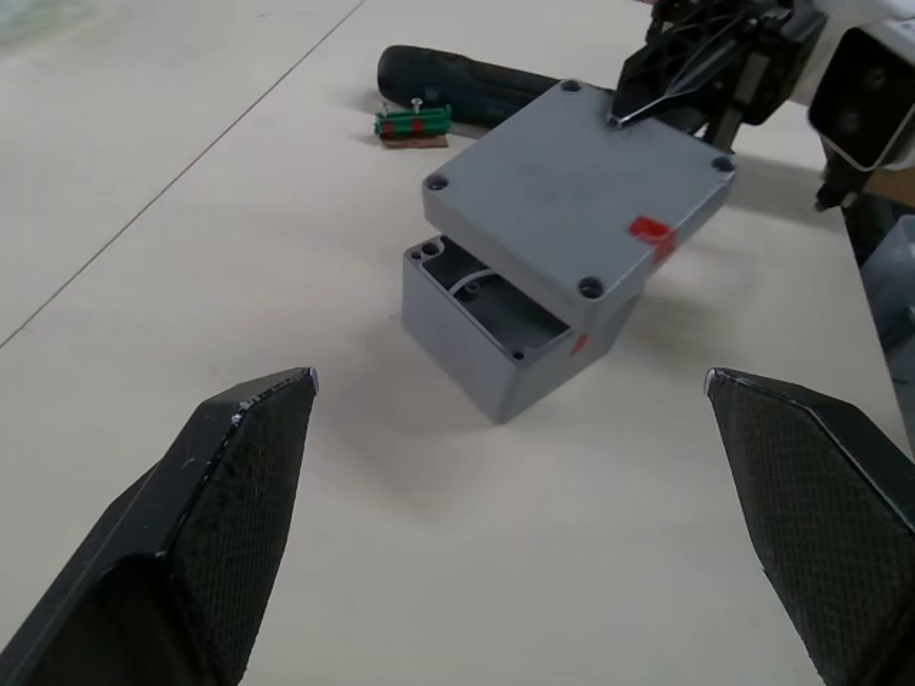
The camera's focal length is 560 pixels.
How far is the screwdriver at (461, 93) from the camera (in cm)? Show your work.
Real span ≈ 3.9 cm
Edges: (455, 121), (470, 58)
Span in pixels = √((470 − 455)² + (121 − 58)²) = 65 px
Depth = focal length × real span ÷ span in pixels = 560 × 3.9 ÷ 65 = 33.6 cm
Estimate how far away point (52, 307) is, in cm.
24.0
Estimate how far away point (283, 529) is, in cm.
8.4
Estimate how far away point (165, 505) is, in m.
0.059
